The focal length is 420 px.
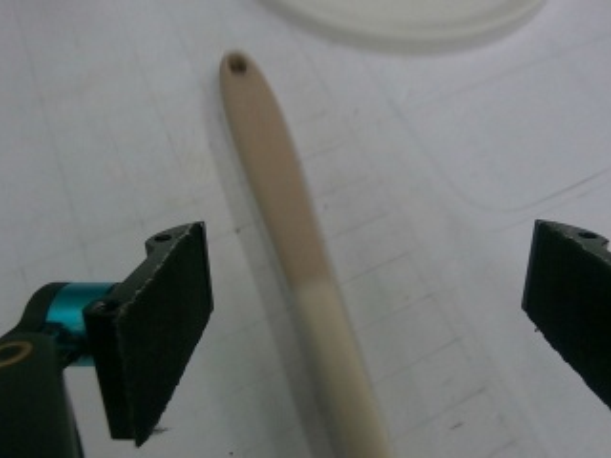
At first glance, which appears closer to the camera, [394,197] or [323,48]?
[394,197]

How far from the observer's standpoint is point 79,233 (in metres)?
0.170

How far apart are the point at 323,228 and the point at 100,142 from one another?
106mm

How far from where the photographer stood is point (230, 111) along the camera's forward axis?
188 mm

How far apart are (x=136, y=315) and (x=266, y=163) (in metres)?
0.117

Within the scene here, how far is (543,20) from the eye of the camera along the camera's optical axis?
220 millimetres

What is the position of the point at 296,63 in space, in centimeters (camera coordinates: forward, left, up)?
(20.5, 0.4, 8.2)

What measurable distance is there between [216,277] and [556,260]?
0.118 metres

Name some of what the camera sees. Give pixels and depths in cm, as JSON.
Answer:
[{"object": "handle", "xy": [289, 208], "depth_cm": 17.0}]

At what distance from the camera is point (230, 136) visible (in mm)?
189

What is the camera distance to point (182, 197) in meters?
0.177

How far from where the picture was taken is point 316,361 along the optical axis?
0.151 metres

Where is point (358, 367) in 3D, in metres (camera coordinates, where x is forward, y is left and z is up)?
(0.150, -0.019, -0.050)

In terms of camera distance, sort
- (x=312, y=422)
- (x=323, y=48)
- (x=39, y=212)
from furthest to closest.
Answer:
(x=323, y=48) → (x=39, y=212) → (x=312, y=422)

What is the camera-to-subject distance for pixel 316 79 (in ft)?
0.662

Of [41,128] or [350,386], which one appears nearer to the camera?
[350,386]

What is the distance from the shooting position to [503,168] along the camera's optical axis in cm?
18.4

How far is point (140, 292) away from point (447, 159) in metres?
0.153
